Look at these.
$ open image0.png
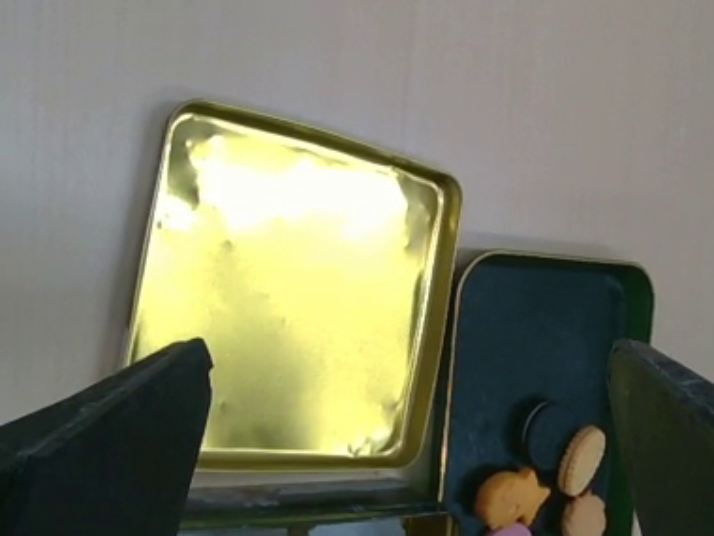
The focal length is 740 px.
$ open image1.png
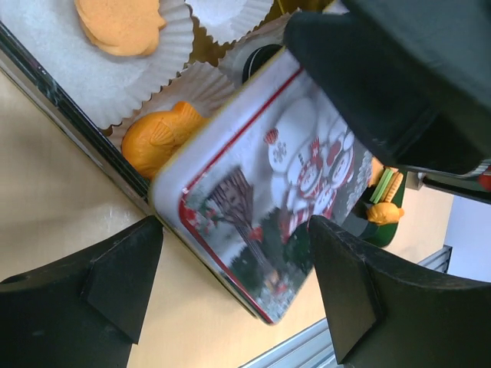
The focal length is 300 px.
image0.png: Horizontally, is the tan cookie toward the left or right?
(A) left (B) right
(B) right
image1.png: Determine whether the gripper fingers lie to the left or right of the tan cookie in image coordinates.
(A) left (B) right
(B) right
